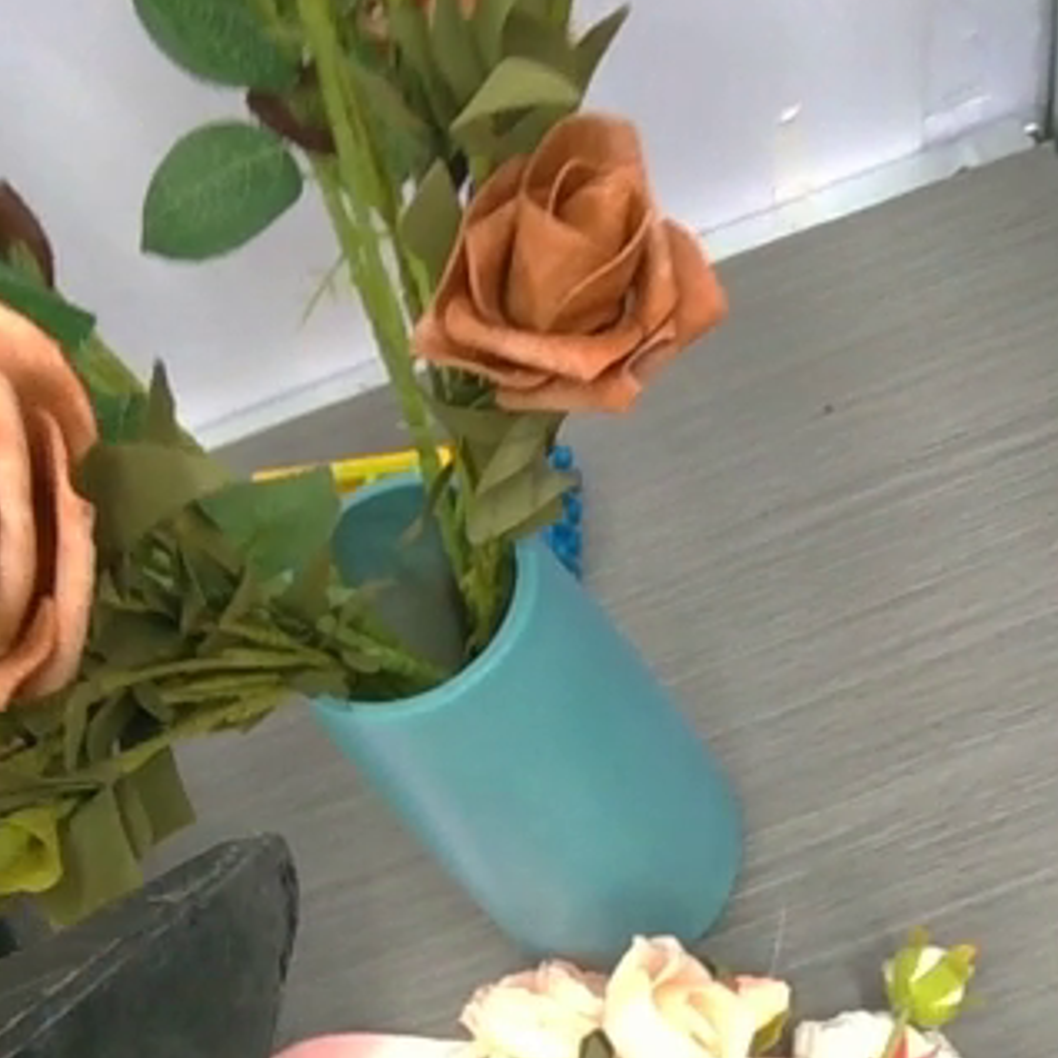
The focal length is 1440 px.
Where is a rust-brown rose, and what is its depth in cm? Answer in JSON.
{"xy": [580, 294], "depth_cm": 24.0}
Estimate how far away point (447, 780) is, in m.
0.372
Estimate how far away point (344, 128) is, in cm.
27.9
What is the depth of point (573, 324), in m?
0.248
